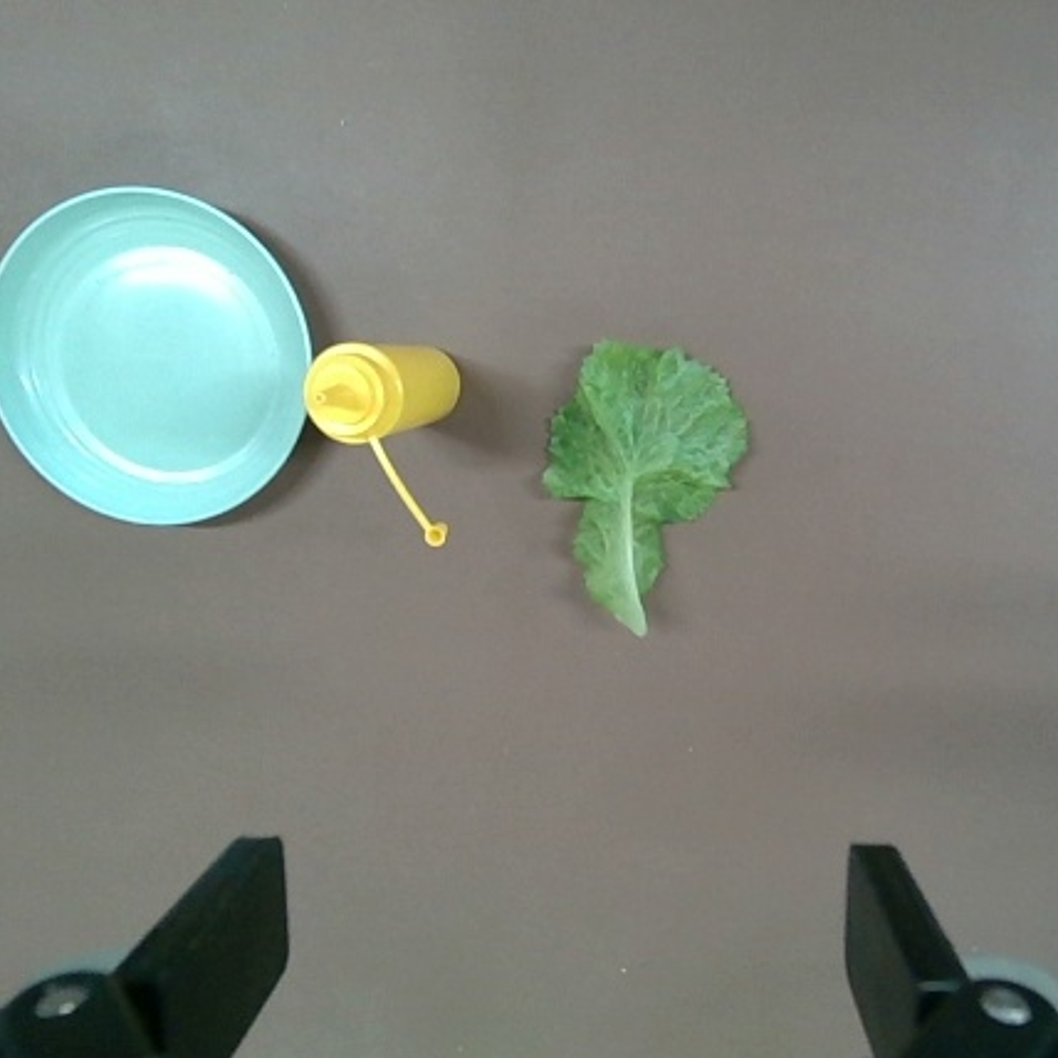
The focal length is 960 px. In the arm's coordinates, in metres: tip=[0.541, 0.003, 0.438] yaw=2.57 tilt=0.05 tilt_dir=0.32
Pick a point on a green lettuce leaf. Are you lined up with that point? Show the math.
Green lettuce leaf: pixel (651, 433)
Going straight down, the gripper lands at: (638, 507)
Gap right in the image ≈ 0.008 m
Gap up in the image ≈ 0.045 m
Image right, in the arm's axes = (cos(yaw), sin(yaw)) = (cos(2.57), sin(2.57)) = (-0.841, 0.541)
Image up, in the arm's axes = (-sin(yaw), cos(yaw)) = (-0.541, -0.841)
Move = gap right × image right + gap up × image up = 0.008 × (-0.841, 0.541) + 0.045 × (-0.541, -0.841) = (-0.031, -0.034) m
Goal = tip + move = (0.541, 0.003) + (-0.031, -0.034) = (0.510, -0.031) m
Length of the move = √((-0.031)² + (-0.034)²) = 0.046 m
Lined up (within 0.02 m)? 0.046 ≥ 0.02, so no
